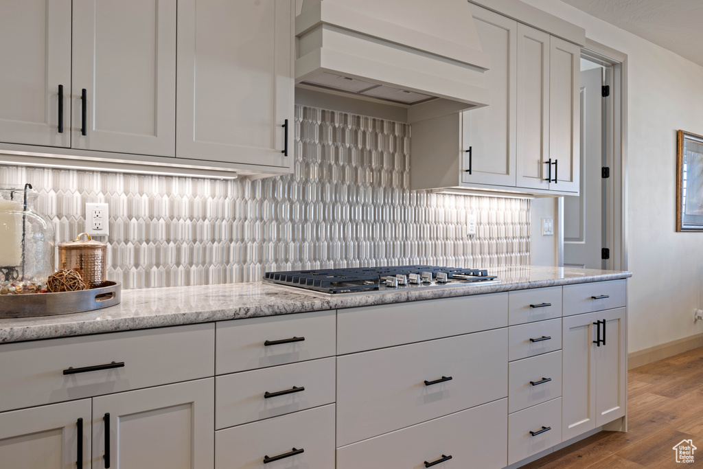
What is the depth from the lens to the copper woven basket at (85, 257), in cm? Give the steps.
Edges: (85, 233), (85, 288)
Actual span across the view ≈ 18.5 cm
Span in the image = 288 - 233 = 55 px
Focal length ≈ 480 px
Distance = focal length × actual span / span in the image = 480 × 18.5 / 55 = 161.5 cm
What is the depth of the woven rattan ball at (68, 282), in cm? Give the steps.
Edges: (46, 282), (83, 279)
Actual span across the view ≈ 10.6 cm
Span in the image = √((83 - 46)² + (282 - 279)²) = 37 px
Distance = focal length × actual span / span in the image = 480 × 10.6 / 37 = 137.5 cm
